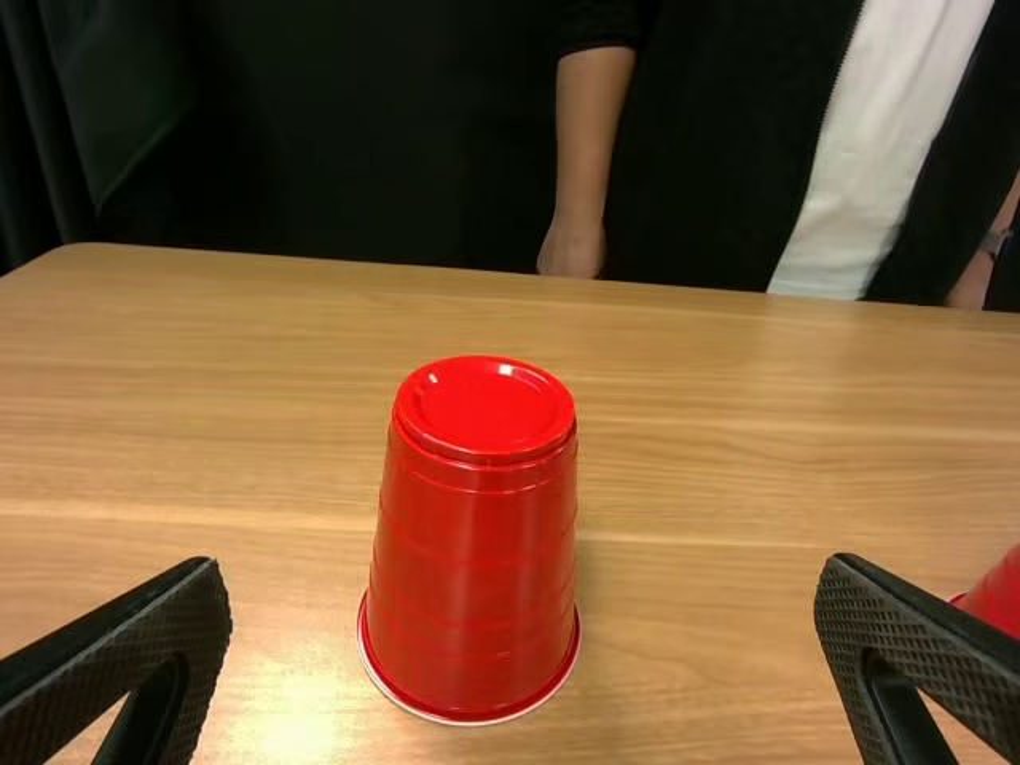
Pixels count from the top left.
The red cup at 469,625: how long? 0.136 m
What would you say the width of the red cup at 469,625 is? 0.071 m
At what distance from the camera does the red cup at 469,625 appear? 0.213 m
